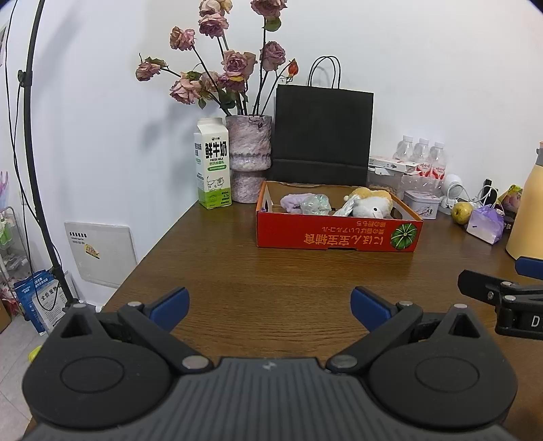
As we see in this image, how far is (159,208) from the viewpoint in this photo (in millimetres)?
860

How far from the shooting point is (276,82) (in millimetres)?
667

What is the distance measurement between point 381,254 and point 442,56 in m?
0.721

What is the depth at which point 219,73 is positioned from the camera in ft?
2.166

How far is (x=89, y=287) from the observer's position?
3.505 ft

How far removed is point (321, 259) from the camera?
0.446 metres

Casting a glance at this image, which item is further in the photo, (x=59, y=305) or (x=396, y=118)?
(x=59, y=305)

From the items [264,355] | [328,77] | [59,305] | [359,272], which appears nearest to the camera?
[264,355]

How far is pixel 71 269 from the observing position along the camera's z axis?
103.9 centimetres

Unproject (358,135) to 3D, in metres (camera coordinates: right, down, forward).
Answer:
(0.229, -0.235, 0.596)

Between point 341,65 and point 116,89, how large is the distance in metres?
0.760

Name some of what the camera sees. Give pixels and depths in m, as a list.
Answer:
- milk carton (213, 163): 0.617 m
- brown wooden table (272, 282): 0.382 m
- black paper bag (322, 136): 0.617 m
- shiny crumpled wrapper (316, 205): 0.531 m
- red cardboard box (339, 234): 0.454 m

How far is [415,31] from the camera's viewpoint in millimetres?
531

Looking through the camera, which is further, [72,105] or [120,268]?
[120,268]

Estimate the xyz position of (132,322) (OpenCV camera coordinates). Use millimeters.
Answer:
(-49, 34, 76)

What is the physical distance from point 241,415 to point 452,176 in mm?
910

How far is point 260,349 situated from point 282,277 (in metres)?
0.145

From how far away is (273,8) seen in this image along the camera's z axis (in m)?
0.350
